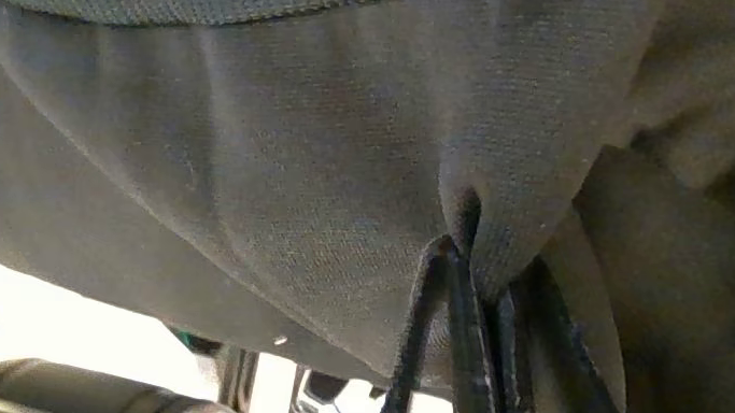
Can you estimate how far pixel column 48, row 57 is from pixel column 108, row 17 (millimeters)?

22 mm

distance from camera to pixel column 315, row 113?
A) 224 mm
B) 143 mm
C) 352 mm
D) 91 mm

B) 143 mm

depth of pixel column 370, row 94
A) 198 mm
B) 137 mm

B) 137 mm

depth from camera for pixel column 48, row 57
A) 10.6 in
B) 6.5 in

B) 6.5 in

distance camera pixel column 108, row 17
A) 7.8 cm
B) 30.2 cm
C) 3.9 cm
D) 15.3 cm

D) 15.3 cm

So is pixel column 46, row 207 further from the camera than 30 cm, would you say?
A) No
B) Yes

A) No

